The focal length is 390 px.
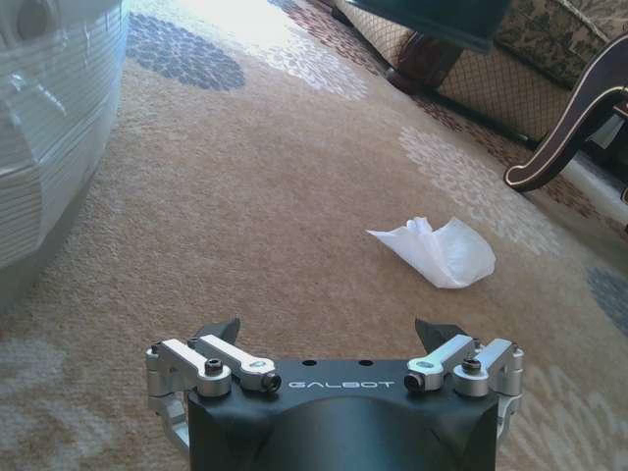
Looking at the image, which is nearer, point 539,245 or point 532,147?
point 539,245

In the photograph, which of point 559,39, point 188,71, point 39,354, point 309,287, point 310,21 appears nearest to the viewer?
point 39,354

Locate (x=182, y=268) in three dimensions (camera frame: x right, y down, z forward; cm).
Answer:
(-10.5, 2.5, 31.7)

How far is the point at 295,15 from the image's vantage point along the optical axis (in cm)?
136.7

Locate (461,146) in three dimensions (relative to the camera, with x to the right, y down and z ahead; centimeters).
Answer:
(43.9, -26.5, 109.7)

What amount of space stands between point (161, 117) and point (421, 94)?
1162 mm

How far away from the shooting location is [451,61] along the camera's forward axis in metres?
1.250

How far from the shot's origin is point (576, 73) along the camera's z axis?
131.9 centimetres

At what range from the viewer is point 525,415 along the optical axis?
1.253ft

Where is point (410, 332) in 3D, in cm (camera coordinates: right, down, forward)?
(10.5, 9.6, 39.3)

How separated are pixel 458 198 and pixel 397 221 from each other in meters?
0.268

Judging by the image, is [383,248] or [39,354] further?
[383,248]

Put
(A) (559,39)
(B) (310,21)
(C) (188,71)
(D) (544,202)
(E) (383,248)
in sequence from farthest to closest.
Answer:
(B) (310,21)
(A) (559,39)
(D) (544,202)
(C) (188,71)
(E) (383,248)

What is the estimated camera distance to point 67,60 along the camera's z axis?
0.170 meters

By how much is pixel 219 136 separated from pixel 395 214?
0.276m

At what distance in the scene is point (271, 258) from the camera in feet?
1.234

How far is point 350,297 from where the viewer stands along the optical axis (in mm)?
389

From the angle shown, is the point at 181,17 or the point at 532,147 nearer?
the point at 181,17

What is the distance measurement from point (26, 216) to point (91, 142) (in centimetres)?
6.8

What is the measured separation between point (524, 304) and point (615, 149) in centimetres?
271.6

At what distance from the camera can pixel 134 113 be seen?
1.472 ft

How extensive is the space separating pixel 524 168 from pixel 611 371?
621mm

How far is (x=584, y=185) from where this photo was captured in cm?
163.6
